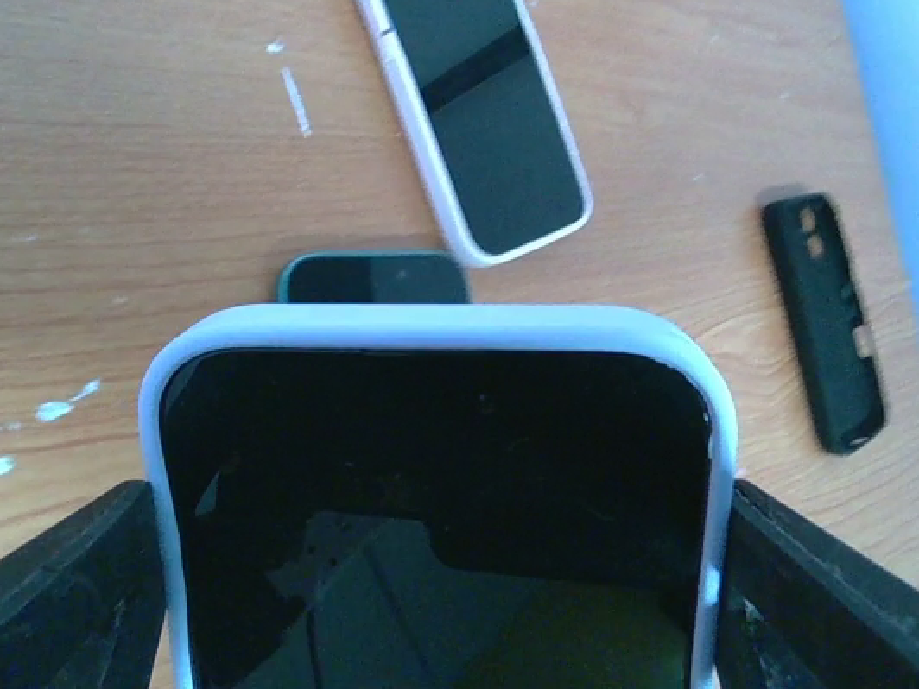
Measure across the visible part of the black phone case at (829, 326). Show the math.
Physical size ≈ 15.1 cm
Edge pixels: (796, 197), (860, 447)
Size in the image = √((860 − 796)² + (447 − 197)²) = 258 px
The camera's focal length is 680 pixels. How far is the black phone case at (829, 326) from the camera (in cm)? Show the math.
Distance = focal length × physical size ÷ size in the image = 680 × 15.1 ÷ 258 = 39.8 cm
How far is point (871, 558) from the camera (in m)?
0.398
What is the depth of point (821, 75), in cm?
47.8
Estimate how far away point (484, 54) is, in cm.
26.4
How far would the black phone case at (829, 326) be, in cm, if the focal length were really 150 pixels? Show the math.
Distance = focal length × physical size ÷ size in the image = 150 × 15.1 ÷ 258 = 8.8 cm
